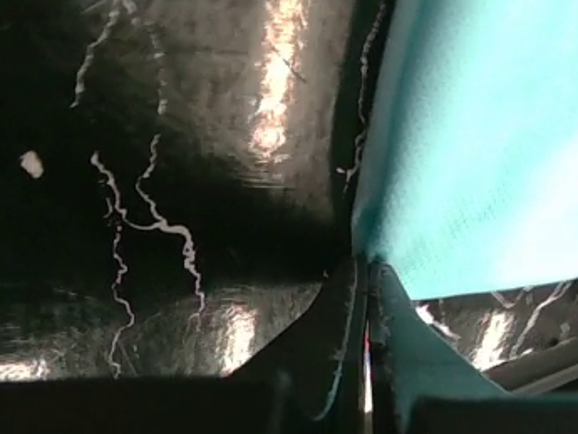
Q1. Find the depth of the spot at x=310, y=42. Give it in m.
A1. It's 0.121 metres away.

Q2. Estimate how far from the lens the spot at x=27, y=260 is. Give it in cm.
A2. Close to 11.3 centimetres.

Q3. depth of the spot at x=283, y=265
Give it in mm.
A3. 143 millimetres, roughly.

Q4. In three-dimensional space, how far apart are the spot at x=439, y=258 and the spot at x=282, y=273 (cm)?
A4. Best guess: 4.0 centimetres.

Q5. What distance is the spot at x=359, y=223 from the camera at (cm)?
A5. Estimated at 14.6 centimetres.

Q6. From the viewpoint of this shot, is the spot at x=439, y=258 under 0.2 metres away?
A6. yep

